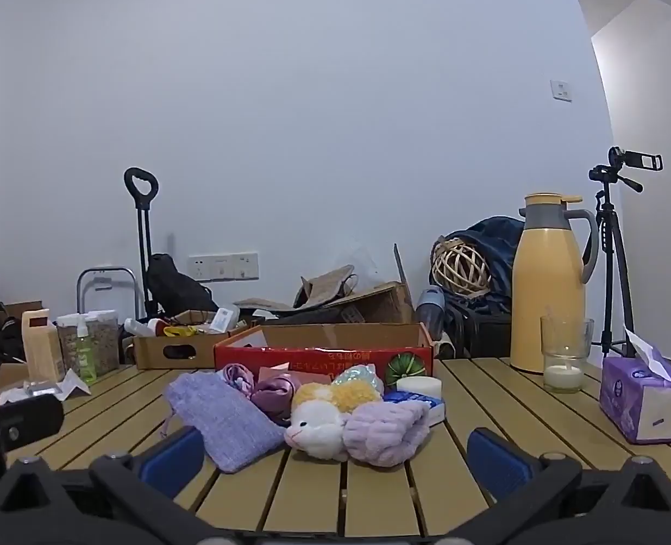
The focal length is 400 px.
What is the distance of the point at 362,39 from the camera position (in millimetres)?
1330

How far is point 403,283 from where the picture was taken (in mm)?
996

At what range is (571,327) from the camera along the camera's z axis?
0.50m

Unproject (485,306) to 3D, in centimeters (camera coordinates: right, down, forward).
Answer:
(42.8, 8.7, 110.0)

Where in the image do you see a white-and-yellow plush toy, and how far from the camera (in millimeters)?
[320,416], 372 millimeters

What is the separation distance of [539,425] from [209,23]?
169.0 centimetres

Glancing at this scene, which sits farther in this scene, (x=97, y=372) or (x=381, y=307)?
(x=381, y=307)

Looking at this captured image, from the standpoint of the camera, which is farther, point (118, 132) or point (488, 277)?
point (118, 132)

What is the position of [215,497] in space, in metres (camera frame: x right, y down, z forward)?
(-0.100, 0.181, 0.284)

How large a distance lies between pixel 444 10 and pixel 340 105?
2.023ft

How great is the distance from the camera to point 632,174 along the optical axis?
194.5 cm

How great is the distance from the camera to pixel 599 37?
2288 millimetres

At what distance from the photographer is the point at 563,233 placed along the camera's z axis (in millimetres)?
609

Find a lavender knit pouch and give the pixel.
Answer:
(227, 421)

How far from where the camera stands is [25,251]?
1.38 meters

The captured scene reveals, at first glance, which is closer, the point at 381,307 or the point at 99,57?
the point at 381,307

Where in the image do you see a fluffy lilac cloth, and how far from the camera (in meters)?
(385, 432), 0.331 meters

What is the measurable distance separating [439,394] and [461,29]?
4.677 feet

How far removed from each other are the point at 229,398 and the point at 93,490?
0.36 metres

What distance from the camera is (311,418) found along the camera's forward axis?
1.207ft
